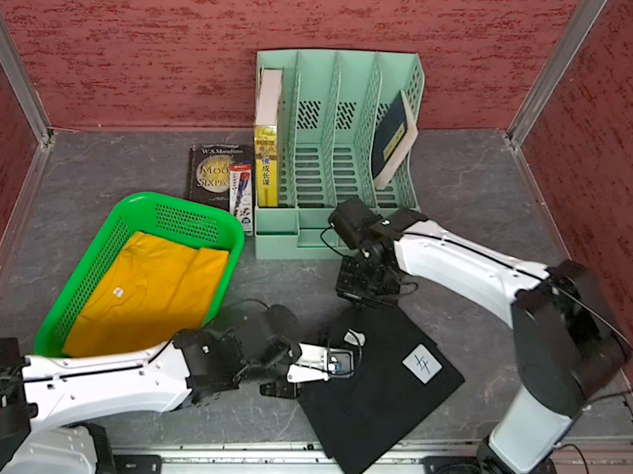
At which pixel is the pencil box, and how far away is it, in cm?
(241, 176), 109.3 cm
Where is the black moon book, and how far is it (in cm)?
(209, 163), 114.0 cm
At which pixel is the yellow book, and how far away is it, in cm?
(266, 122), 87.1 cm
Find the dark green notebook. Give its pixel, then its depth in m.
(392, 137), 1.042 m
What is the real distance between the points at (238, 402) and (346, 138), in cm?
63.9
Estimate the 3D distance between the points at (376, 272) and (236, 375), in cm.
26.1
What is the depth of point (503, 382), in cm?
86.1
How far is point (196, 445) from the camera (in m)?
0.802
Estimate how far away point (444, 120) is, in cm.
125.9
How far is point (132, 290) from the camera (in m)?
0.918
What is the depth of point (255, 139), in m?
0.888
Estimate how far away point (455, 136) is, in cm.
123.7
